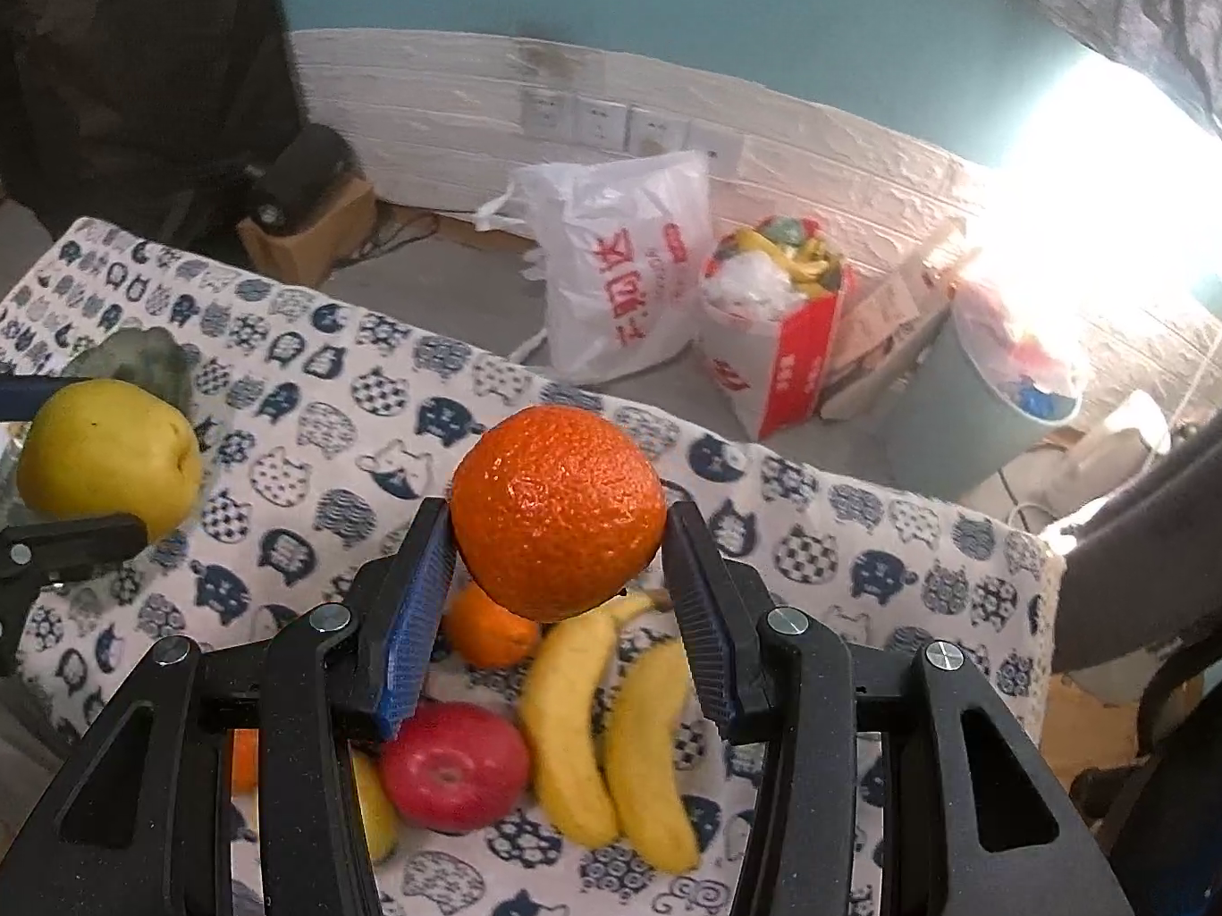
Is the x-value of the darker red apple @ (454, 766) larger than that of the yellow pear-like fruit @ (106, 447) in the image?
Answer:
Yes.
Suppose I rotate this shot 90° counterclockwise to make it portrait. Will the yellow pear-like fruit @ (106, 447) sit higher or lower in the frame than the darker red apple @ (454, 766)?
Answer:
Lower.
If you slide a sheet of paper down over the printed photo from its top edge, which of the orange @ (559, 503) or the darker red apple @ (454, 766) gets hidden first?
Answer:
The orange.
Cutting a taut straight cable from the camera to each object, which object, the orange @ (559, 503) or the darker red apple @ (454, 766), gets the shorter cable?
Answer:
The orange.
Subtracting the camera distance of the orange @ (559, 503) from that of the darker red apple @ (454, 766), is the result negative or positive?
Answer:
Positive.
